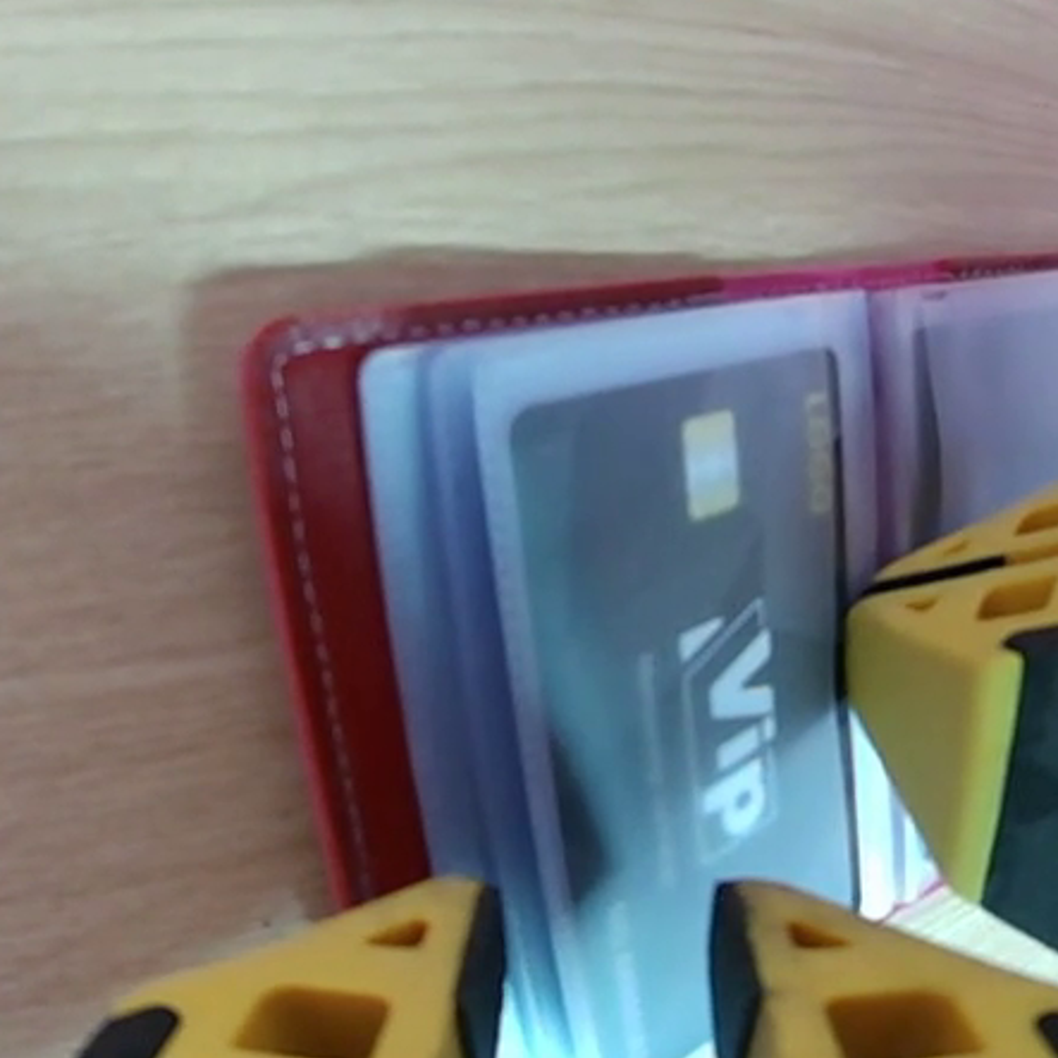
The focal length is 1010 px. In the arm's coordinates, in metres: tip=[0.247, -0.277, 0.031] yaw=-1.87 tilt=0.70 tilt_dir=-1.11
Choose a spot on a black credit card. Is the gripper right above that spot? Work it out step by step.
Black credit card: pixel (677, 502)
Where the gripper would land: (549, 867)
Error right in the picture: about 0.016 m
Error up in the picture: about 0.039 m
Picture right, in the arm's axes = (cos(yaw), sin(yaw)) = (cos(-1.87), sin(-1.87)) = (-0.295, -0.956)
Picture up, in the arm's axes = (-sin(yaw), cos(yaw)) = (0.956, -0.295)
Move = error right * picture right + error up * picture up = 0.016 * (-0.295, -0.956) + 0.039 * (0.956, -0.295) = (0.033, -0.027) m
New position = tip + move = (0.247, -0.277) + (0.033, -0.027) = (0.280, -0.304) m
Distance to move = sqrt(0.033^2 + (-0.027)^2) = 0.043 m
Lined up (within 0.02 m)? 0.043 >= 0.02, so no
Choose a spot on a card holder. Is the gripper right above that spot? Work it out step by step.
Card holder: pixel (497, 426)
Where the gripper would land: (549, 867)
Error right in the picture: about -0.006 m
Error up in the picture: about 0.047 m
Picture right, in the arm's axes = (cos(yaw), sin(yaw)) = (cos(-1.87), sin(-1.87)) = (-0.295, -0.956)
Picture up, in the arm's axes = (-sin(yaw), cos(yaw)) = (0.956, -0.295)
Move = error right * picture right + error up * picture up = -0.006 * (-0.295, -0.956) + 0.047 * (0.956, -0.295) = (0.047, -0.008) m
New position = tip + move = (0.247, -0.277) + (0.047, -0.008) = (0.294, -0.285) m
Distance to move = sqrt(0.047^2 + (-0.008)^2) = 0.048 m
Lined up (within 0.02 m)? 0.048 >= 0.02, so no
